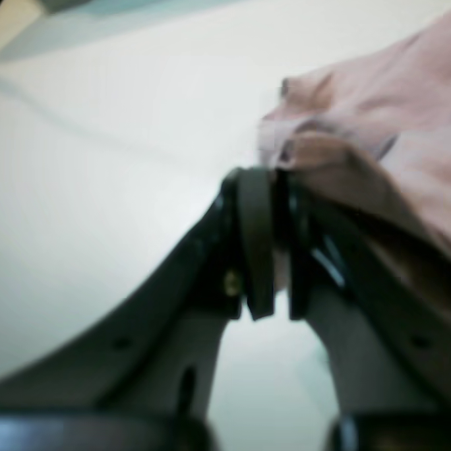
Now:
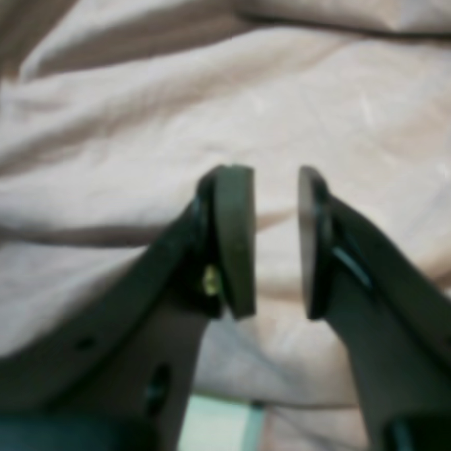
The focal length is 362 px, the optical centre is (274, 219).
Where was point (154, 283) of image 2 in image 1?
on the gripper
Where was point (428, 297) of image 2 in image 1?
on the gripper
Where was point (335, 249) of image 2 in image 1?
on the gripper
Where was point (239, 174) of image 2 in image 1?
on the gripper
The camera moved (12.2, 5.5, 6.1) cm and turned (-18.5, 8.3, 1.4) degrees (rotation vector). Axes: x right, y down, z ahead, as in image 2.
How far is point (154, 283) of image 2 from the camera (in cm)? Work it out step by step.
In image 1: it moves with the camera, so can't triangulate
Depth by eye ≈ 7.3 cm
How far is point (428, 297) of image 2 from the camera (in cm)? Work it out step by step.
In image 1: it moves with the camera, so can't triangulate
Depth by eye ≈ 6.7 cm
